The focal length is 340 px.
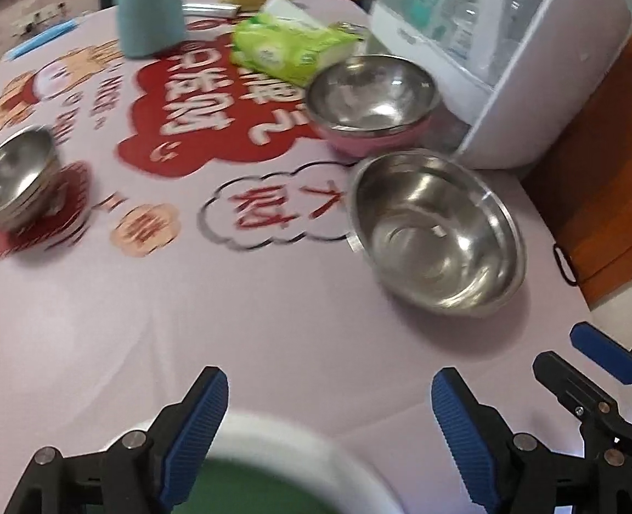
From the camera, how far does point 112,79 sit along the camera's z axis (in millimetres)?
361

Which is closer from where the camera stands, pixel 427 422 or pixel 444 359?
pixel 427 422

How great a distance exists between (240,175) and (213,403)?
23.1 cm

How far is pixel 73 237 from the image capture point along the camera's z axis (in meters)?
0.24

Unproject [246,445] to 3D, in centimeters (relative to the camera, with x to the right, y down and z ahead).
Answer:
(-4.1, 10.7, 17.0)

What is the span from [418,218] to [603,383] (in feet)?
0.87

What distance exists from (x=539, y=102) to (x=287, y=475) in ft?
1.15

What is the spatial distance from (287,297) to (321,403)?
7.8 centimetres

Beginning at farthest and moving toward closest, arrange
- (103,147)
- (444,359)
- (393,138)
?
(103,147) > (393,138) > (444,359)

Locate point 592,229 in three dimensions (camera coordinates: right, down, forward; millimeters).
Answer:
(300, -38, 276)

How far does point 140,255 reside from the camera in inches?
9.41

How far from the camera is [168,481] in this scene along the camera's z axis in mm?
61

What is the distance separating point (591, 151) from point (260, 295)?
372mm

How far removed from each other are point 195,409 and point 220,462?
0.281 ft

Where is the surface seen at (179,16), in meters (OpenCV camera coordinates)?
(-0.201, -0.356, 0.372)

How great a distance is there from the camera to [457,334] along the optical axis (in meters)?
0.24

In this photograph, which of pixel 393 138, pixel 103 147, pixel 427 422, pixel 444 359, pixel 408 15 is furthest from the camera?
pixel 408 15

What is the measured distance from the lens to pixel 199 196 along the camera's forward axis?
0.899 feet

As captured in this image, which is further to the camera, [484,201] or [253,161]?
[253,161]

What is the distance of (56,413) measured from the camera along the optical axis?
0.17m

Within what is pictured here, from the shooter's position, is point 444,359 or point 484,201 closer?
point 444,359

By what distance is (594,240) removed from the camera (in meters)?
0.27

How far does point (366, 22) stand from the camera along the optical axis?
21.38 inches
